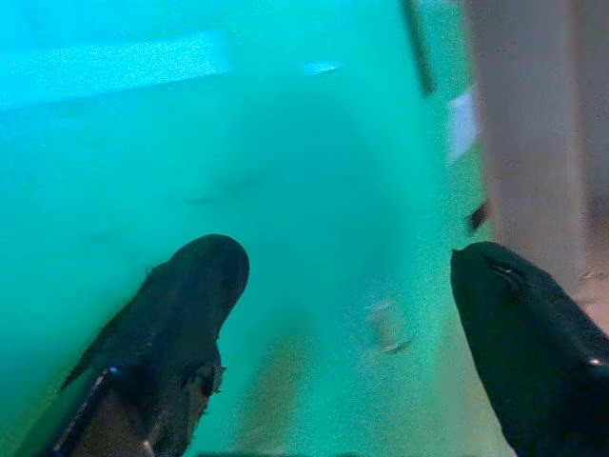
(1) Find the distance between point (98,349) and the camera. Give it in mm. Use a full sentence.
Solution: From where the picture was taken, point (98,349) is about 60 millimeters away.
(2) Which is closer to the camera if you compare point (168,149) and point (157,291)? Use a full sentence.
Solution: For point (168,149) versus point (157,291), closer to the camera is point (157,291).
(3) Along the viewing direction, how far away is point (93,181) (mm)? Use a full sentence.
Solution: The distance between the lens and point (93,181) is 93 millimeters.
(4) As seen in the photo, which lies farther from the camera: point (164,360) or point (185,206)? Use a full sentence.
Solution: Between point (185,206) and point (164,360), the one that lies farther from the camera is point (185,206).
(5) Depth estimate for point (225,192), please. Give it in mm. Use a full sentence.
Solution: In this image, the depth of point (225,192) is roughly 121 millimeters.
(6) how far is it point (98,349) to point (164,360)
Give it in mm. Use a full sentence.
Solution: A straight line from point (98,349) to point (164,360) would be 10 millimeters long.
